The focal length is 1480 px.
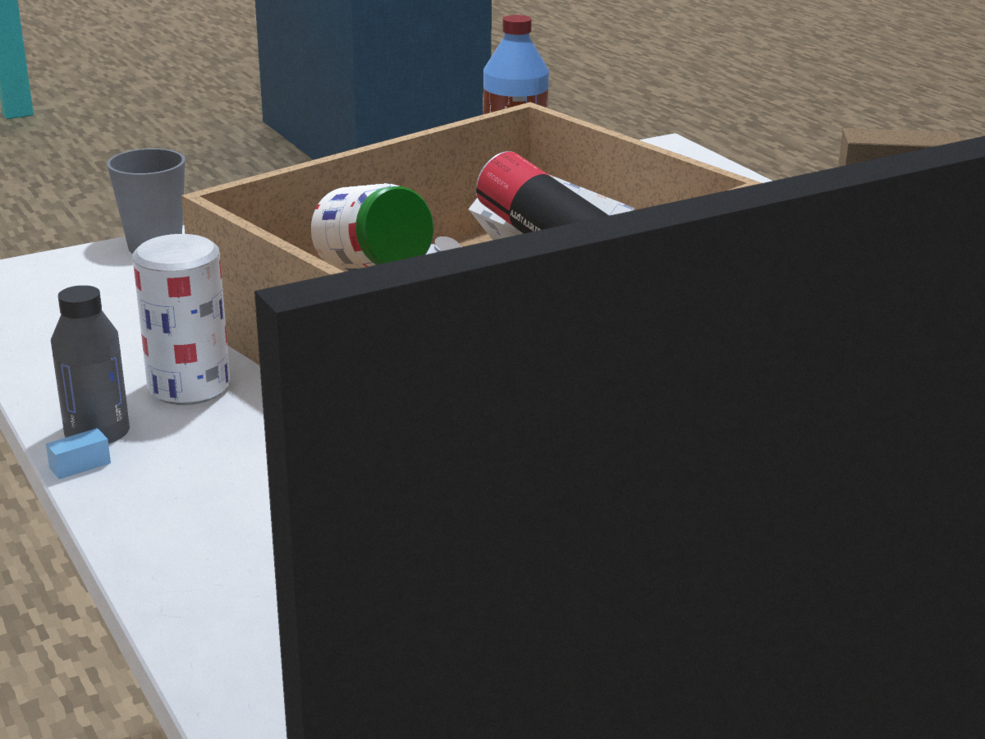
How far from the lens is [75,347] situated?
1.078 meters

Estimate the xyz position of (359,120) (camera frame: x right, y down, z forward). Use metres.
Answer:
(-0.306, -0.571, 3.391)

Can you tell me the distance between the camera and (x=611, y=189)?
141.7 centimetres

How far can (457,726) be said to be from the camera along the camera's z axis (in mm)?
623

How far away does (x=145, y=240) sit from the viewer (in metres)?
1.420

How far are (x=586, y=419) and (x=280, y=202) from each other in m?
0.771

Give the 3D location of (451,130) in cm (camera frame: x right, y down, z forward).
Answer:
(-3.9, -22.7, 141.0)

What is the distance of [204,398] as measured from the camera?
3.844ft

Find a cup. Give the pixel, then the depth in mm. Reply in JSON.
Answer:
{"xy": [148, 193], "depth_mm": 1391}

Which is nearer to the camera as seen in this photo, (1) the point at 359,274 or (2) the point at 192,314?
(1) the point at 359,274

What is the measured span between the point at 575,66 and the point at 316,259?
3408 mm

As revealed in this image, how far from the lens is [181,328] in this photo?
1138mm

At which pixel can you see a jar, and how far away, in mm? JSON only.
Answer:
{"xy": [371, 226], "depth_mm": 1197}

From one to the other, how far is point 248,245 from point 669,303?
66.3cm

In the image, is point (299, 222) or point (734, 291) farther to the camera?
point (299, 222)

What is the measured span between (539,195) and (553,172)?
9.77 inches

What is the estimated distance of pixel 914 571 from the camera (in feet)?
2.436

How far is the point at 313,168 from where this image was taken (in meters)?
1.317

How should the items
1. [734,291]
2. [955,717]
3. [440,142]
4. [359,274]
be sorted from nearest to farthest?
[359,274], [734,291], [955,717], [440,142]
